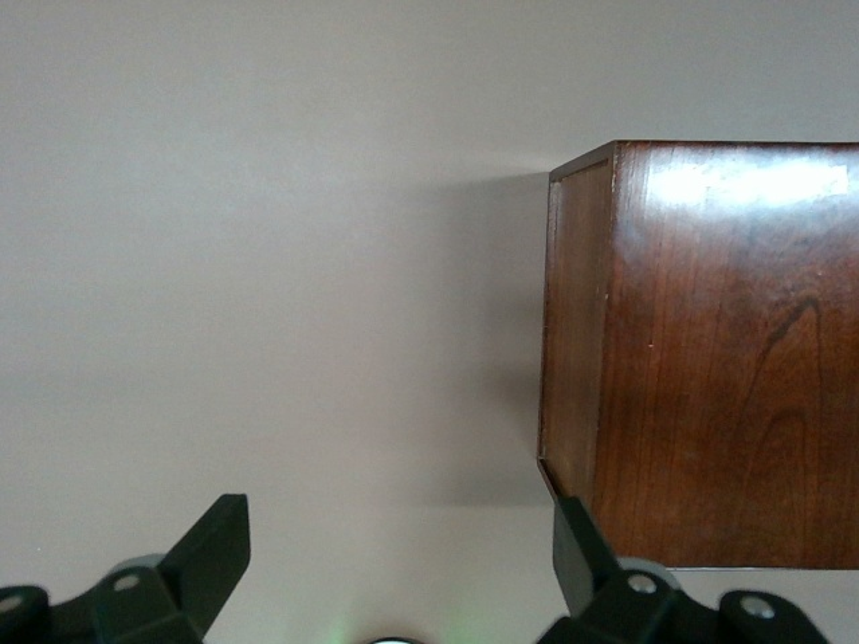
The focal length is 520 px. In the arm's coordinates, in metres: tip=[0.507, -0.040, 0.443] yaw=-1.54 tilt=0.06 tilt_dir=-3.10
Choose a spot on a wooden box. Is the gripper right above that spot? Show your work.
Wooden box: at (712, 349)
Where the gripper would land: (424, 325)
Offset right in the image ≈ 0.225 m
Offset up in the image ≈ 0.006 m, after correcting for the viewing angle (in raw pixels, the point is below the landing spot)
Image right, in the arm's axes = (cos(yaw), sin(yaw)) = (cos(-1.54), sin(-1.54)) = (0.031, -1.000)
Image up, in the arm's axes = (-sin(yaw), cos(yaw)) = (1.000, 0.031)
Move = offset right * image right + offset up * image up = 0.225 * (0.031, -1.000) + 0.006 * (1.000, 0.031) = (0.013, -0.225) m
Target = tip + move = (0.507, -0.040) + (0.013, -0.225) = (0.520, -0.265) m
Distance to move = sqrt(0.013^2 + (-0.225)^2) = 0.225 m
Lined up (within 0.02 m)? 0.225 >= 0.02, so no
